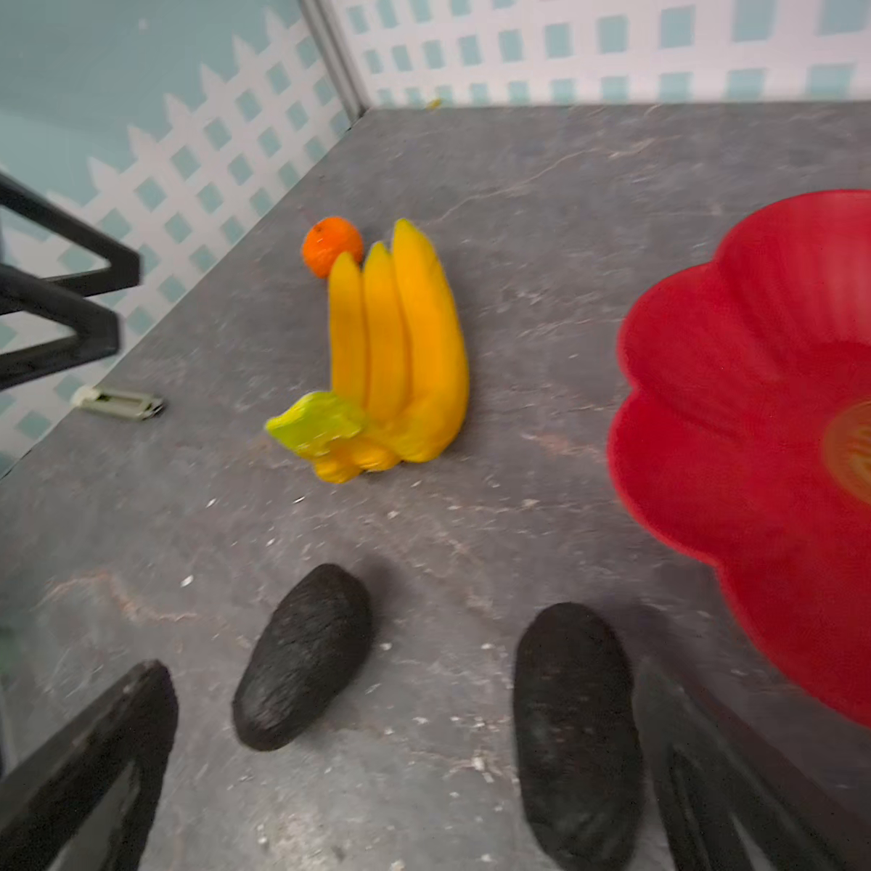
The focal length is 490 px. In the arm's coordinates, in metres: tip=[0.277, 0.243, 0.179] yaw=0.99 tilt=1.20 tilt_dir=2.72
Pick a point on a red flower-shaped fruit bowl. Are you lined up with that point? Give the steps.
Red flower-shaped fruit bowl: pixel (851, 302)
Going straight down, the gripper lands at: (530, 770)
Offset right in the picture ≈ 0.205 m
Offset up in the picture ≈ 0.191 m
Picture right, in the arm's axes = (cos(yaw), sin(yaw)) = (cos(0.99), sin(0.99)) = (0.549, 0.836)
Picture up, in the arm's axes = (-sin(yaw), cos(yaw)) = (-0.836, 0.549)
Move = offset right * picture right + offset up * picture up = 0.205 * (0.549, 0.836) + 0.191 * (-0.836, 0.549) = (-0.047, 0.276) m
New position = tip + move = (0.277, 0.243) + (-0.047, 0.276) = (0.230, 0.519) m
Distance to move = sqrt((-0.047)^2 + 0.276^2) = 0.280 m
Lined up (within 0.02 m)? 0.280 >= 0.02, so no
